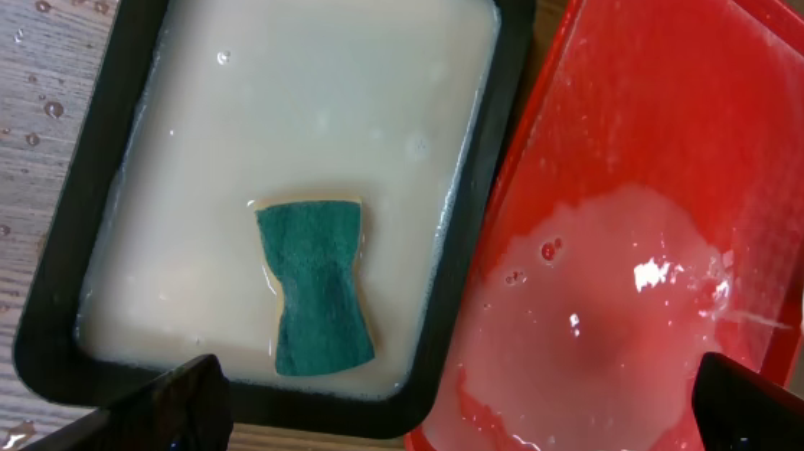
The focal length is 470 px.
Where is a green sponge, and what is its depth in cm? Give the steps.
Location: (309, 228)
Edges: (307, 200), (326, 374)
Size in pixels = sqrt((326 - 307)^2 + (374 - 200)^2) = 175 px
True size ≈ 9.3 cm
Distance from the camera = focal length * true size / size in pixels = 470 * 9.3 / 175 = 25.0 cm
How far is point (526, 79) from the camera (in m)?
0.303
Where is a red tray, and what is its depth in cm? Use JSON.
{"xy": [686, 61], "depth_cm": 34.4}
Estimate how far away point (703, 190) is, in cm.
35.4
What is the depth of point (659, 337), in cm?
34.5
